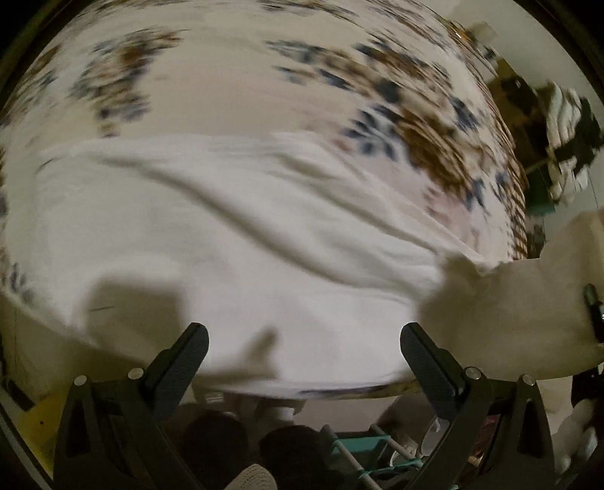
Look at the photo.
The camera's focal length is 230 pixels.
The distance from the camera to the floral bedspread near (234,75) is 21 cm.
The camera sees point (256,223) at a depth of 21 cm.
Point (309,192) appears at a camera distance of 22 cm.
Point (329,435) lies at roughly 59 cm from the camera.
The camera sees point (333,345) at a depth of 22 cm.
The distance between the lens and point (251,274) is 21 cm.
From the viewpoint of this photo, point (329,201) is 22 cm away.
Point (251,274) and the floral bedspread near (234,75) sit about 24 cm from each other.
